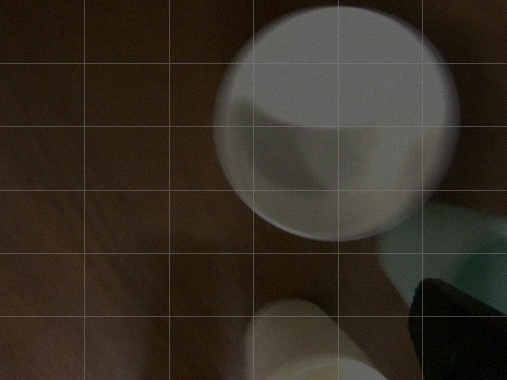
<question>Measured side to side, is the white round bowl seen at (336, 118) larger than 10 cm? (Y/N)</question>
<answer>Y</answer>
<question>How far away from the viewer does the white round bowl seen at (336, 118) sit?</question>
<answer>27.5 cm</answer>
